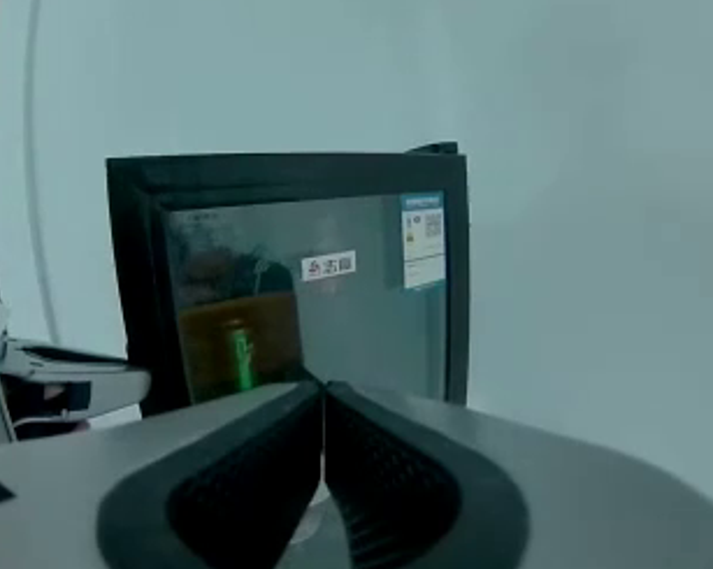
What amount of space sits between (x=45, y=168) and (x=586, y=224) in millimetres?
1087

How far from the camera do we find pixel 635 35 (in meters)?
0.43

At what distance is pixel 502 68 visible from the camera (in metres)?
0.66

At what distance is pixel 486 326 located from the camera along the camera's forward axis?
33.84 inches

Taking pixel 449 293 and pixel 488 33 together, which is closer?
pixel 449 293

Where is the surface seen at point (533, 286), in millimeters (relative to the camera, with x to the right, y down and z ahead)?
(389, 14, 744)

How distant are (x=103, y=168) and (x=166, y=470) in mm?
753

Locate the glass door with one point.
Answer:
(305,282)

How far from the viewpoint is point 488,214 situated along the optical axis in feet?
2.58

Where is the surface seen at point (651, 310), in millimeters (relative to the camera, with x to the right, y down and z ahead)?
(532, 66, 547)

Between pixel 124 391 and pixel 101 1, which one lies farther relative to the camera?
pixel 101 1

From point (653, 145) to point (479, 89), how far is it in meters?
0.40

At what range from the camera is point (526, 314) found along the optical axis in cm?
77.0

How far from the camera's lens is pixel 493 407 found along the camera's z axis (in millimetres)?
888

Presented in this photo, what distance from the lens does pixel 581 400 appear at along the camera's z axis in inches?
27.51

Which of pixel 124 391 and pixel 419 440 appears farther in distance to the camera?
pixel 124 391

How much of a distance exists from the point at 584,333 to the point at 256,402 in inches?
29.88

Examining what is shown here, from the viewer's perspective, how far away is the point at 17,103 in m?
0.46
